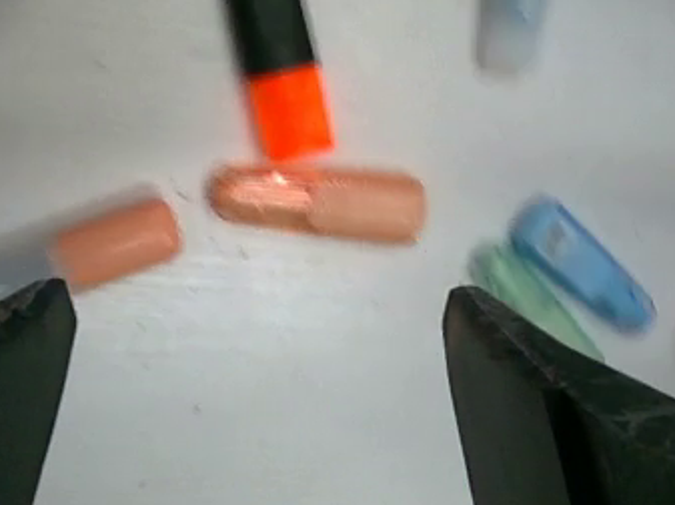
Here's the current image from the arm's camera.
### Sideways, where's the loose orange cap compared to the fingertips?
About 0.6 in right.

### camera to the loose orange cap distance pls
Maybe 11.6 in.

